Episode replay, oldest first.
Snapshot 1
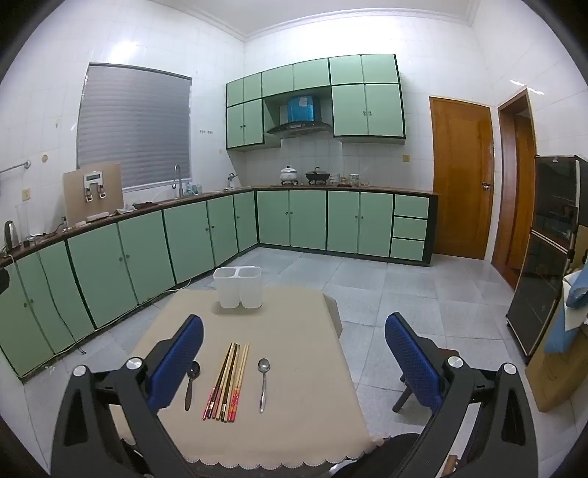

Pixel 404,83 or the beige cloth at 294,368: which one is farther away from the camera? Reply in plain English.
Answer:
Pixel 404,83, it's more distant.
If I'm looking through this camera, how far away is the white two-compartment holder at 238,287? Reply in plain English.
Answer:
Estimated at 2.3 feet.
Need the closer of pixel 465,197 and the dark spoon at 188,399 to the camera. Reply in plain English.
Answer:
I'd say the dark spoon at 188,399.
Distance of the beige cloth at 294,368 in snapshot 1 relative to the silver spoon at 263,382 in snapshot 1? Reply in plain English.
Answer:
Around 0.3 feet, point to point.
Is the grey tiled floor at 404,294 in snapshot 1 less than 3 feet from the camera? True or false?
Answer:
false
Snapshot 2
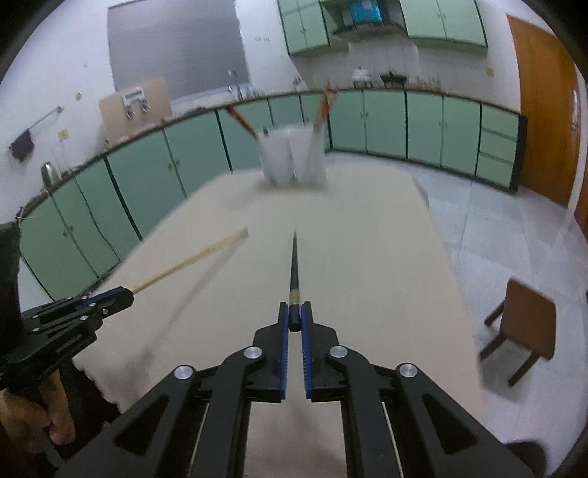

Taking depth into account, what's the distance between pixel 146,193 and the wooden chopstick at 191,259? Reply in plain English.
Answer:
Somewhere around 4.3 feet.
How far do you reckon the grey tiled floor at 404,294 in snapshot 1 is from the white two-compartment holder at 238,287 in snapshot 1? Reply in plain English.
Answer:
4.9 feet or so.
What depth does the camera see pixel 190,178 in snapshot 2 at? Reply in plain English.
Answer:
About 4.8 feet from the camera.
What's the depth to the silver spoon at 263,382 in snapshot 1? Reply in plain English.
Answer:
Somewhere near 1.4 feet.
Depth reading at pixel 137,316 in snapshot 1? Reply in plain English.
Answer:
Depth: 4.6 feet.
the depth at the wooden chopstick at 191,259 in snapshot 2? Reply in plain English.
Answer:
Around 1.1 feet.
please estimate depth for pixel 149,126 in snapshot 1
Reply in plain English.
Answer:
About 5.7 feet.
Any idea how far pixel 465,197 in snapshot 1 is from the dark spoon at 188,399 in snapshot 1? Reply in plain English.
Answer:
~10.2 feet
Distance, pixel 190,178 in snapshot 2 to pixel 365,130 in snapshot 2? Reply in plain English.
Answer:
About 5.9 feet apart.
